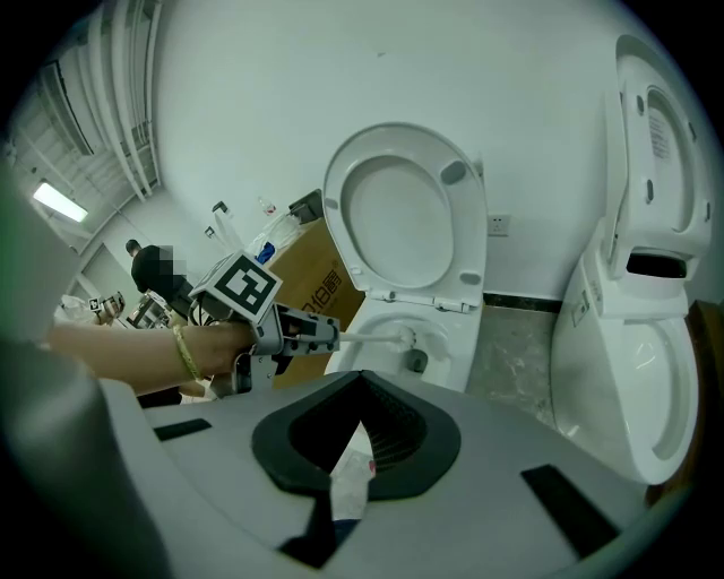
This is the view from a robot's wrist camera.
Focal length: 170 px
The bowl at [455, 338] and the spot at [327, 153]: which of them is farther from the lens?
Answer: spot at [327, 153]
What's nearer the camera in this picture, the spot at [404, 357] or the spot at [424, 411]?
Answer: spot at [424, 411]
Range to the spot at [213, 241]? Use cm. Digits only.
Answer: 223.7
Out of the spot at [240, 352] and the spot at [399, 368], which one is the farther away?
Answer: spot at [399, 368]
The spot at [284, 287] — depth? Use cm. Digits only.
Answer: 53.9
